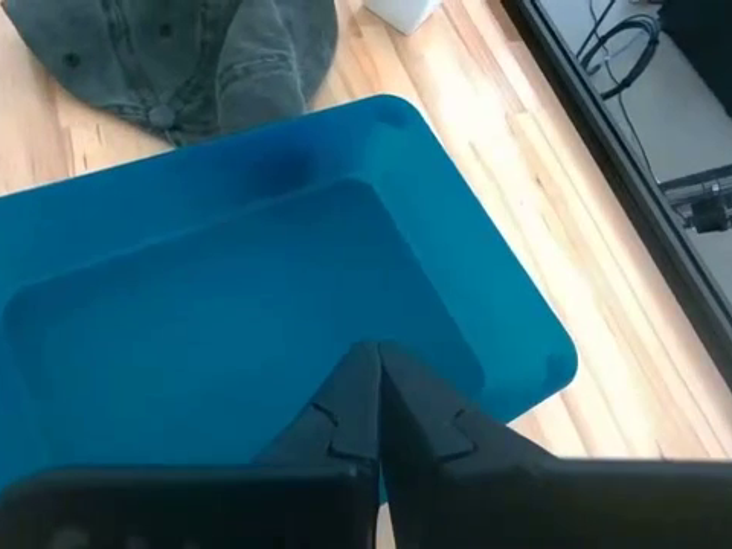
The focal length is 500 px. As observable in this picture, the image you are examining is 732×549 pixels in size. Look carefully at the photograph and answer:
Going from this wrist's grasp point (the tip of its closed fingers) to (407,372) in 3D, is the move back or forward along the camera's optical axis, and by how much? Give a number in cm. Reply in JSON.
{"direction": "back", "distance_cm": 2.3}

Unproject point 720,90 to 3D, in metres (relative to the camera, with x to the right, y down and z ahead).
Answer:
(1.398, -0.727, 2.048)

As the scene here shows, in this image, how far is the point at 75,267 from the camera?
257mm

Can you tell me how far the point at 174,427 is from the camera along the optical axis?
0.24 metres

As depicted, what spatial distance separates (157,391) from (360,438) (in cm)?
21.5

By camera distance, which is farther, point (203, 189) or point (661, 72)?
point (661, 72)

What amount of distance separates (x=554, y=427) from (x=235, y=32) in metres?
0.31

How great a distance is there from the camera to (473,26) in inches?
17.45

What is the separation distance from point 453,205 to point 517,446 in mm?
232

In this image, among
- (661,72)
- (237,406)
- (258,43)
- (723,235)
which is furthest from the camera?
(661,72)

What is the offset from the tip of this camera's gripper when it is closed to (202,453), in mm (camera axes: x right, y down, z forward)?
(-85, 71, 131)

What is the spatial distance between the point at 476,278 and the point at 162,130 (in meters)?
0.21

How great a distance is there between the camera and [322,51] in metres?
0.36

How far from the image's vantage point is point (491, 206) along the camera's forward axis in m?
0.37

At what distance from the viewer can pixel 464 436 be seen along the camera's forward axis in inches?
2.56

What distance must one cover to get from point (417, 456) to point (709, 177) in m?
1.44

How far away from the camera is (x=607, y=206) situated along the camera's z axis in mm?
401

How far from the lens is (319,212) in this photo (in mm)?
315

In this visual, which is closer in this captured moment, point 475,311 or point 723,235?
point 475,311

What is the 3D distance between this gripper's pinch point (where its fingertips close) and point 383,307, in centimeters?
19.3

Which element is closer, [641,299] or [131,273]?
[131,273]

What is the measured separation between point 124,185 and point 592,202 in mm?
337

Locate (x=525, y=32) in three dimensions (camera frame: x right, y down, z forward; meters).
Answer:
(0.142, -0.217, 0.454)

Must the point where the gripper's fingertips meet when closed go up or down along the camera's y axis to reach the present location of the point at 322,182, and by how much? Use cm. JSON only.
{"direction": "up", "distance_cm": 7.9}

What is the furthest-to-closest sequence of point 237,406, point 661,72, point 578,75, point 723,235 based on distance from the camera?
point 661,72 > point 723,235 > point 578,75 > point 237,406

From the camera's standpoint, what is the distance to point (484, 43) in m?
0.44

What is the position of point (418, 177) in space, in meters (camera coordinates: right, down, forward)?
(0.031, -0.058, 0.301)
